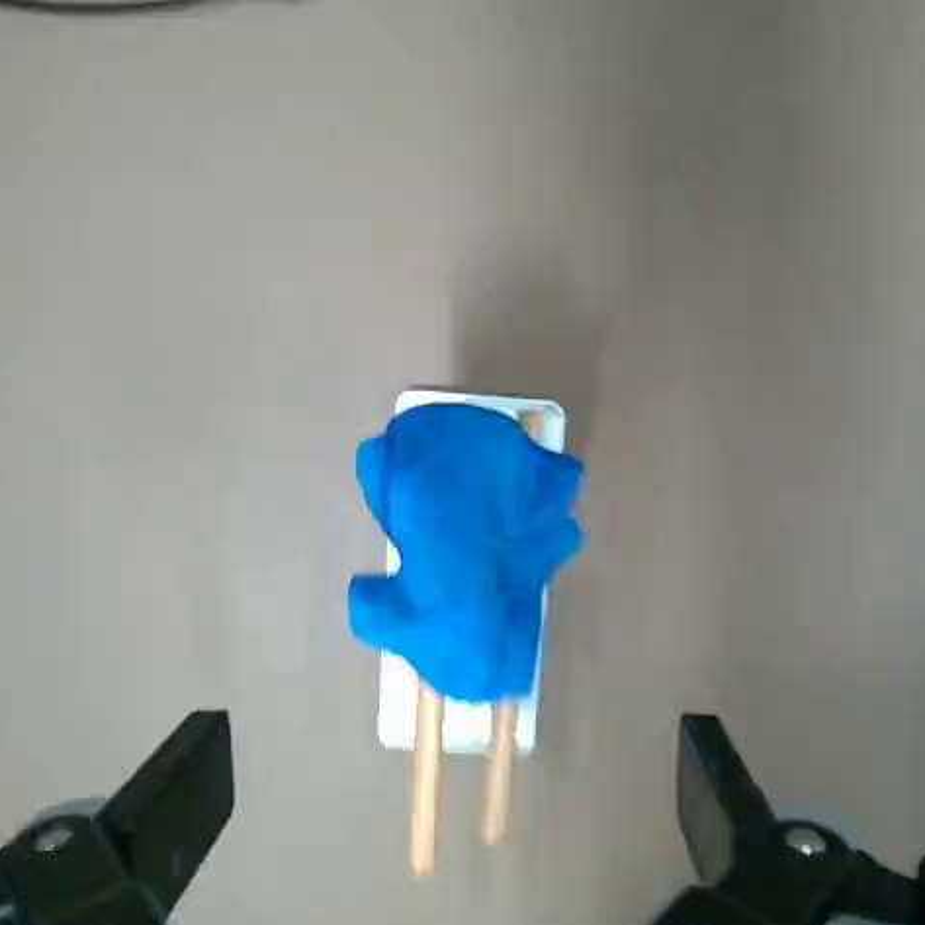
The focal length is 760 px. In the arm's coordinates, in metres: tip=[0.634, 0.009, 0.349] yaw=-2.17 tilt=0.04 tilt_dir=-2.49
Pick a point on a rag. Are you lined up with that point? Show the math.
Rag: pixel (464, 538)
Spot straight below the gripper: (474, 544)
Error right in the picture ≈ -0.004 m
Error up in the picture ≈ 0.003 m
Picture right, in the arm's axes = (cos(yaw), sin(yaw)) = (cos(-2.17), sin(-2.17)) = (-0.564, -0.826)
Picture up, in the arm's axes = (-sin(yaw), cos(yaw)) = (0.826, -0.564)
Move = error right × picture right + error up × picture up = -0.004 × (-0.564, -0.826) + 0.003 × (0.826, -0.564) = (0.005, 0.002) m
New position = tip + move = (0.634, 0.009) + (0.005, 0.002) = (0.639, 0.011) m
Distance to move = √(0.005² + 0.002²) = 0.005 m
Lined up (within 0.02 m)? 0.005 < 0.02, so yes
